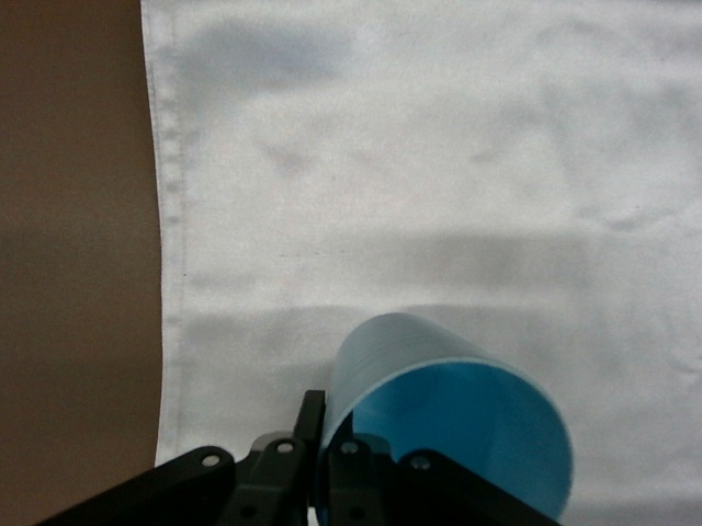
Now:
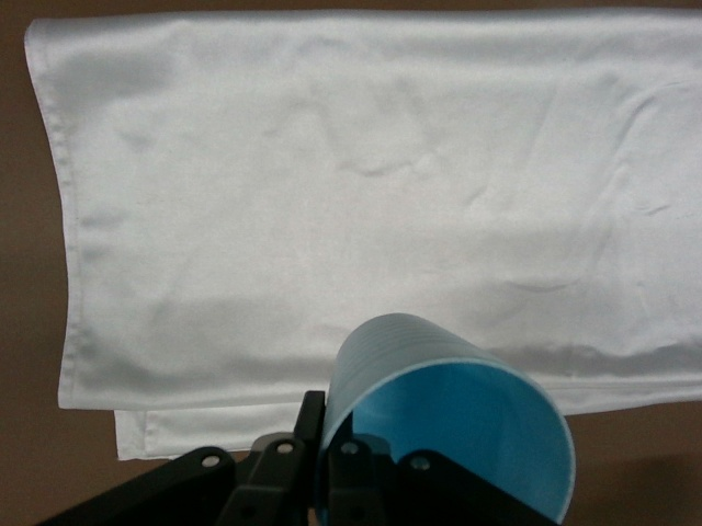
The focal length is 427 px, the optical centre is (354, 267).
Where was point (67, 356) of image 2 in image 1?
hidden
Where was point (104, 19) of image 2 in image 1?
out of view
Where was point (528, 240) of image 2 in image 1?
out of view
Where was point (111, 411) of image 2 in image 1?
out of view
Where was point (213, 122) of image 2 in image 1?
[401, 136]
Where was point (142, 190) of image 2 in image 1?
[287, 233]
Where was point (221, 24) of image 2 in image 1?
out of view
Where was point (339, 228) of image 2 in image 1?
[568, 302]
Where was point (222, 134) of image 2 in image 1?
[412, 155]
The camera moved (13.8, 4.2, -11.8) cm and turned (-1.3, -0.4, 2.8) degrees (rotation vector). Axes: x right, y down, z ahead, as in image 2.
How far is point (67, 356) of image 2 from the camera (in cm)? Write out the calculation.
In image 1: hidden, so can't triangulate
Estimated depth ≈ 34.3 cm
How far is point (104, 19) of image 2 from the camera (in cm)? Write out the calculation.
In image 1: out of view, so can't triangulate
Estimated depth ≈ 32.2 cm
